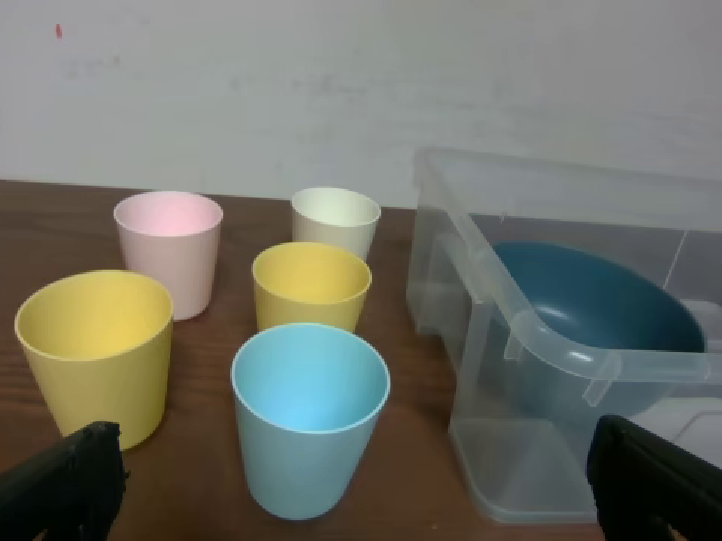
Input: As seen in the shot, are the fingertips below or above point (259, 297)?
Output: Below
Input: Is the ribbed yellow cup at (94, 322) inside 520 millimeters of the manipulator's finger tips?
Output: Yes
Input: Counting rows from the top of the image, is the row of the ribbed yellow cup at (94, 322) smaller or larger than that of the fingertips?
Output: Smaller
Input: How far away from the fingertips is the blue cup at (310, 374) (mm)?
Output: 184 millimeters
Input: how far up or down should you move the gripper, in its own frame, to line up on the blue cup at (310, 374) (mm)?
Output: 102 millimeters down
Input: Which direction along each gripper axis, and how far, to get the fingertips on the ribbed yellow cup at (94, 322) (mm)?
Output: 151 millimeters to the left / 84 millimeters down / 178 millimeters forward
